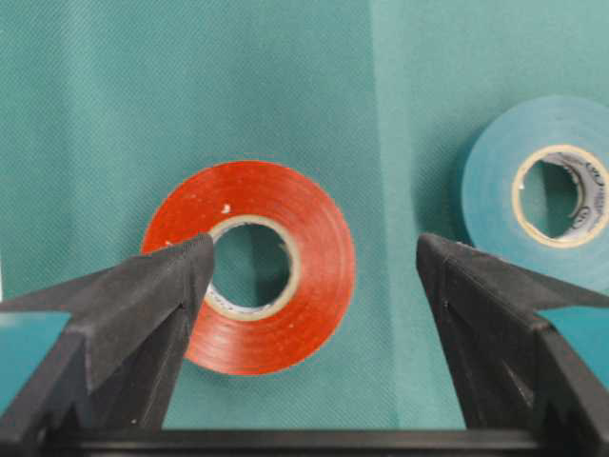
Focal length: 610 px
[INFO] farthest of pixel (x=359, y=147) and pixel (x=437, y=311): Pixel (x=359, y=147).
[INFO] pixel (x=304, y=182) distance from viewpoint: 21.2 cm.
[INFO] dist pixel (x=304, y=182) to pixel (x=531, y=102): 8.6 cm.
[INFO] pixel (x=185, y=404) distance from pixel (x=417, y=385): 8.7 cm.
